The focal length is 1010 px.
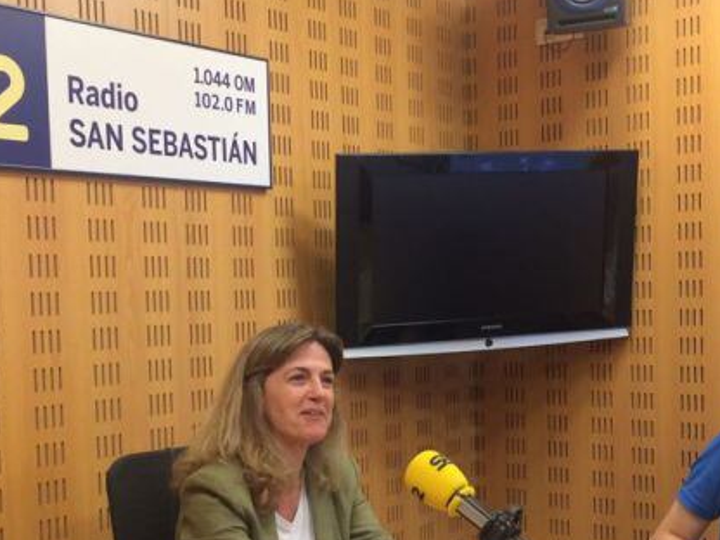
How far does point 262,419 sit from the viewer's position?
2431mm

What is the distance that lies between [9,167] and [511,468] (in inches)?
98.0

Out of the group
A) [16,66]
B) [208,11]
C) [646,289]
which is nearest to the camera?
[16,66]

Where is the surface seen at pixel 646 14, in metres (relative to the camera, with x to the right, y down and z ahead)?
(1.12, -1.00, 3.96)

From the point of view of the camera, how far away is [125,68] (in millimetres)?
3082

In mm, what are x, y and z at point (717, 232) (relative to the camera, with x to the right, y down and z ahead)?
(1349, -140, 3778)

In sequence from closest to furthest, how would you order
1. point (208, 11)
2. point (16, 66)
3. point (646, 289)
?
point (16, 66), point (208, 11), point (646, 289)

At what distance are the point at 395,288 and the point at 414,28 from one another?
1.21 metres

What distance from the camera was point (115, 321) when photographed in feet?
10.0

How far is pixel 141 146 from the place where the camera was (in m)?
3.12

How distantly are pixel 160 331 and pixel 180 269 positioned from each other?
215mm

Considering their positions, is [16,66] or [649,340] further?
[649,340]

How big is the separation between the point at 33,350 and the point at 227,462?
85 cm

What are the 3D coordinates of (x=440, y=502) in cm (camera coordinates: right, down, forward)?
(15, 44, 187)

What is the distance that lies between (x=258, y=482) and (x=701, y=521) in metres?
1.13

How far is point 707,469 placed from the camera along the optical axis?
2.51 meters

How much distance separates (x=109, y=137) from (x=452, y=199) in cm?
125

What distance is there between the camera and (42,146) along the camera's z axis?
2.87 m

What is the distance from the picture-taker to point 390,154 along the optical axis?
3536 millimetres

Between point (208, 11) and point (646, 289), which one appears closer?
point (208, 11)

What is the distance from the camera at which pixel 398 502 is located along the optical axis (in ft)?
13.2

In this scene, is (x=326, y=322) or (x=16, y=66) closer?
(x=16, y=66)

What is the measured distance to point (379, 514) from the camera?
394 cm
